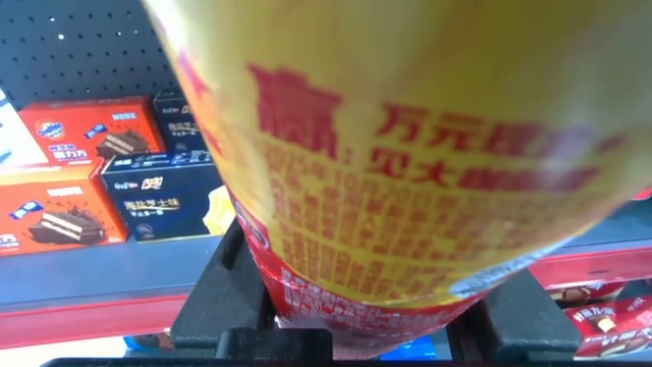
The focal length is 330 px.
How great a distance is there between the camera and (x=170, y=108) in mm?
472

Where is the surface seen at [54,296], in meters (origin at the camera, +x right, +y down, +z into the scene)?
(-0.272, 0.111, 0.339)

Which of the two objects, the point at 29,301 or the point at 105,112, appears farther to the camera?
the point at 105,112

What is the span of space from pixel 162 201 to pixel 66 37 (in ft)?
0.90

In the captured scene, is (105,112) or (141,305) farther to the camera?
(105,112)

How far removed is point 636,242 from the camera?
392 mm

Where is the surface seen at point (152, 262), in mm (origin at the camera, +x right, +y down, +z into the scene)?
(-190, 84, 372)

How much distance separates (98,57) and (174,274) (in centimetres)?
32.1

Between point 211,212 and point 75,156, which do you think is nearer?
point 211,212

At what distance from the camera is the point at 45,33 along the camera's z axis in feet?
1.41

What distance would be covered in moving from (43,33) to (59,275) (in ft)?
1.01

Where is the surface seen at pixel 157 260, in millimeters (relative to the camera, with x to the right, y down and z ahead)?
(-185, 82, 373)

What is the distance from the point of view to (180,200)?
0.36m

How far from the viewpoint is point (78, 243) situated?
15.03 inches

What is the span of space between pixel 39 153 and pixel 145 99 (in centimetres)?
18.2

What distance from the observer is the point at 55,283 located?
35.0 cm

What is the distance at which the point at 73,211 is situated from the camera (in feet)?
1.17

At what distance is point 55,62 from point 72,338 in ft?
1.17

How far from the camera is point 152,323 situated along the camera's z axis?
1.140 feet

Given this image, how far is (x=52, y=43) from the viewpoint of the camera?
438 millimetres

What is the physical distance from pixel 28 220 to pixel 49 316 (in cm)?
10.4
